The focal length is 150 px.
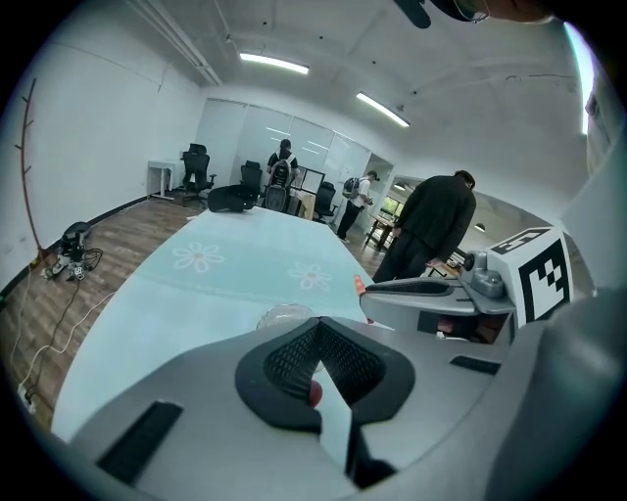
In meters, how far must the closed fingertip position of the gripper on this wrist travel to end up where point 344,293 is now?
0.39

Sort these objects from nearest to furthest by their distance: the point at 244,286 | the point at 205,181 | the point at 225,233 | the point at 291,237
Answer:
the point at 244,286 → the point at 225,233 → the point at 291,237 → the point at 205,181

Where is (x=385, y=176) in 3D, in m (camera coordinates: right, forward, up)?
(2.161, 4.048, 2.220)

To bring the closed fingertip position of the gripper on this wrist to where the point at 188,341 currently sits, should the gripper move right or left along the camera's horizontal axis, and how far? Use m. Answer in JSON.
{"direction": "left", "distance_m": 0.236}

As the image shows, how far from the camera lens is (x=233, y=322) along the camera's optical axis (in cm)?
26.6

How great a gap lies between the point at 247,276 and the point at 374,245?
13.700 feet

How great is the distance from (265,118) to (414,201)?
3.55 metres

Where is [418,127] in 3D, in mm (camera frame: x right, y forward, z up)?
(2816, 2854, 3299)

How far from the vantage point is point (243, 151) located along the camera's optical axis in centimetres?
286.0

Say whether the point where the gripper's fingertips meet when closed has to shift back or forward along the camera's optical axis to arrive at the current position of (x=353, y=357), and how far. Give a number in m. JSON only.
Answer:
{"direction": "back", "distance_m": 0.038}

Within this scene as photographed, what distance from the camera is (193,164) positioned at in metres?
1.85

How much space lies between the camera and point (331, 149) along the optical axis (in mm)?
3272

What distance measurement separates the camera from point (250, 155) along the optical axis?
2945 mm

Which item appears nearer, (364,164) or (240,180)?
(240,180)

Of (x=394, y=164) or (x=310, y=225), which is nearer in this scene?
(x=310, y=225)

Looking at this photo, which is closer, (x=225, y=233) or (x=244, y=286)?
(x=244, y=286)

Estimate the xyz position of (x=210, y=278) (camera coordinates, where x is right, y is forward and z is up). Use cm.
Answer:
(-27.4, 33.7, -7.8)

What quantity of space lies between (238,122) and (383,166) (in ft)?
13.55

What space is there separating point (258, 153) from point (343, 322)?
3.90 metres

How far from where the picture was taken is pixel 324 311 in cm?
38.0

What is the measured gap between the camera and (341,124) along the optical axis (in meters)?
2.98

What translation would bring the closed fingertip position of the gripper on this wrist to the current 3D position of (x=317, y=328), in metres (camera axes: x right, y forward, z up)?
(-0.006, -0.013, -0.003)

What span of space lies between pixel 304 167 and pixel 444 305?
121.78 inches

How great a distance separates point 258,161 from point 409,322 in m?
3.89

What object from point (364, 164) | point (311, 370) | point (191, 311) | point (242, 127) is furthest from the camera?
point (364, 164)

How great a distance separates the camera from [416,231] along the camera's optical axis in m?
1.03

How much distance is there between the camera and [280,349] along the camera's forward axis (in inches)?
2.69
